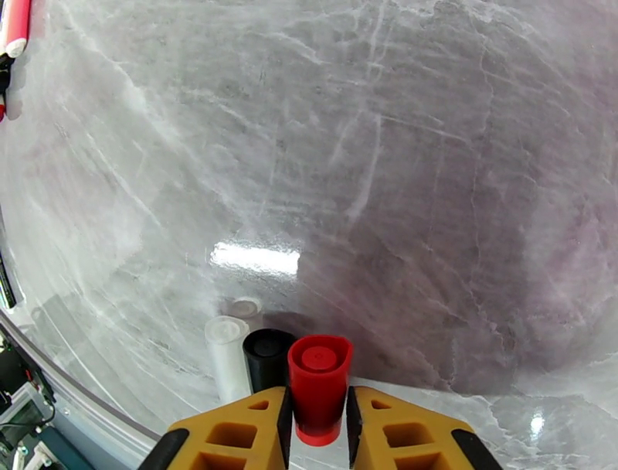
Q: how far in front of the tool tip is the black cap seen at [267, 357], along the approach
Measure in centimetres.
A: Around 0.7 centimetres
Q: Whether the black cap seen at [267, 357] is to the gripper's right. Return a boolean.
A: False
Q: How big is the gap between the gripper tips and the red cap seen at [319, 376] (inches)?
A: Around 0.7 inches
